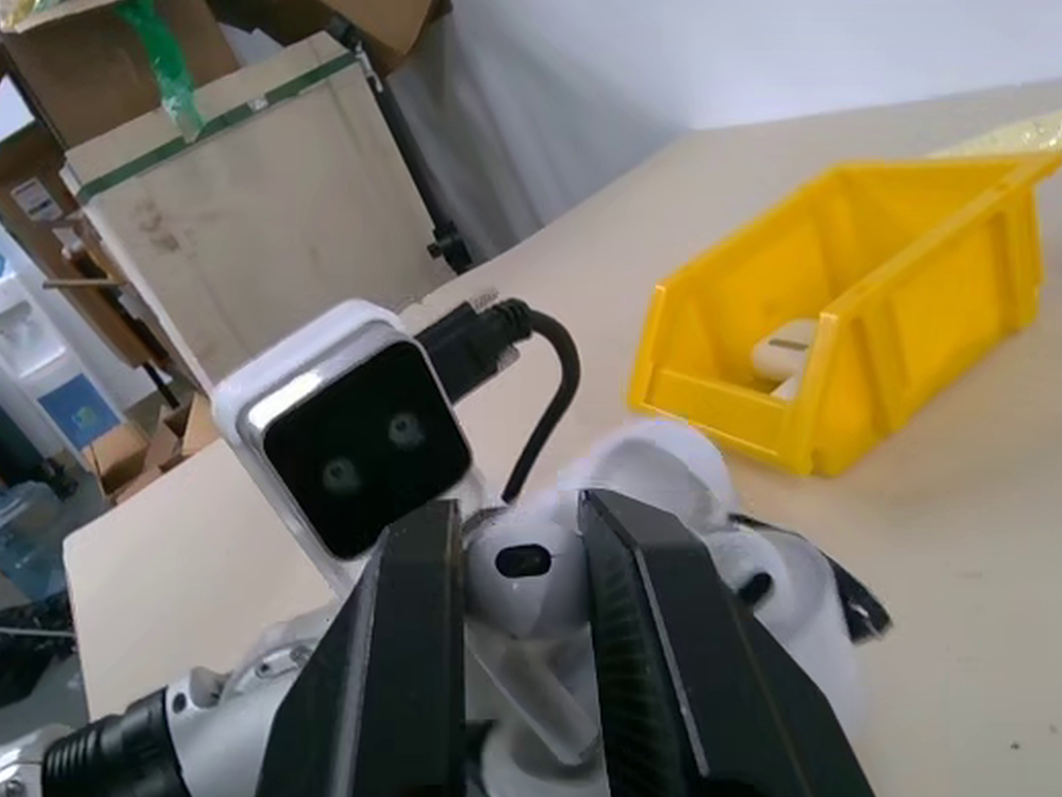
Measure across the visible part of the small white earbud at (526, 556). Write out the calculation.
Physical size: about 1.5 cm
Opposite edges: (526, 511), (526, 638)
Size in pixels = 638 - 511 = 127 px
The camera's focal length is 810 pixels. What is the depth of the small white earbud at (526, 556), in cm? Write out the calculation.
Distance from the camera = focal length * physical size / size in pixels = 810 * 1.5 / 127 = 9.6 cm
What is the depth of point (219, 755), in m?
0.227
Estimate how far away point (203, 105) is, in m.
1.164
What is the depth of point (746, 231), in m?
0.429
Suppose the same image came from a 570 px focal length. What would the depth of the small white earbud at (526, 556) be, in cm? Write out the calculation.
Distance from the camera = focal length * physical size / size in pixels = 570 * 1.5 / 127 = 6.7 cm
